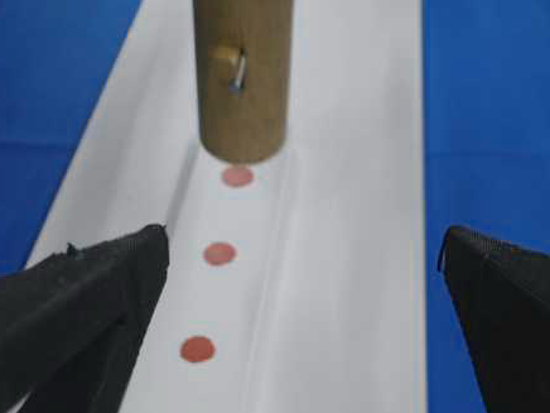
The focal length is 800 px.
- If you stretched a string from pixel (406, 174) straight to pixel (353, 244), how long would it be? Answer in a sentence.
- Pixel (353, 244) lies at a distance from pixel (406, 174) of about 2.6 inches.
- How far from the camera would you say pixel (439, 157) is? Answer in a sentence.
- Pixel (439, 157) appears at a camera distance of 19.9 inches.
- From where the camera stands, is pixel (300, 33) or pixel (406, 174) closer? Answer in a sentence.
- Of pixel (300, 33) and pixel (406, 174), the camera is closer to pixel (406, 174).
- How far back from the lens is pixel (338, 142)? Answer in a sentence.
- Pixel (338, 142) sits 20.2 inches from the camera.
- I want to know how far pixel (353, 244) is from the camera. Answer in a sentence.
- Pixel (353, 244) has a depth from the camera of 17.8 inches.
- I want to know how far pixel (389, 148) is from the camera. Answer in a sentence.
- Looking through the camera, pixel (389, 148) is about 19.9 inches away.
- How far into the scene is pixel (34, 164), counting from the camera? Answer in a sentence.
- The distance between the lens and pixel (34, 164) is 20.4 inches.
